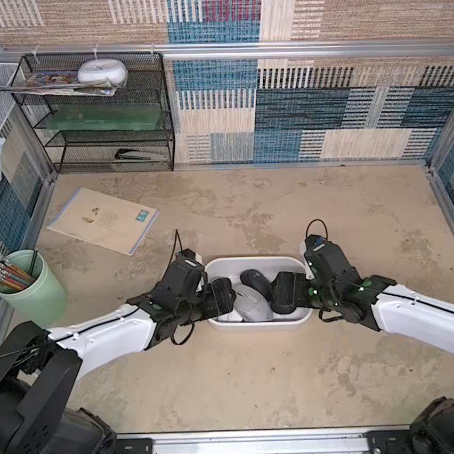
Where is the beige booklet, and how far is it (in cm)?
(110, 223), 109.7 cm
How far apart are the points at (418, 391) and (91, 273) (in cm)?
78.0
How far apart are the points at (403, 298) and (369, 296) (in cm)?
5.2
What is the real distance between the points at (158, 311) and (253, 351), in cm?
31.4
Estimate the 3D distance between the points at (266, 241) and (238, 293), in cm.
21.5
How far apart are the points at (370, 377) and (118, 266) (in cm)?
63.8
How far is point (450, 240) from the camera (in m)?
1.059
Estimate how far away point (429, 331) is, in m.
0.540
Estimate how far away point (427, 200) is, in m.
1.147
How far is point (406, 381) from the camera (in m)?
0.839
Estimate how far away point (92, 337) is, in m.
0.521
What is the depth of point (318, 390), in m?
0.833
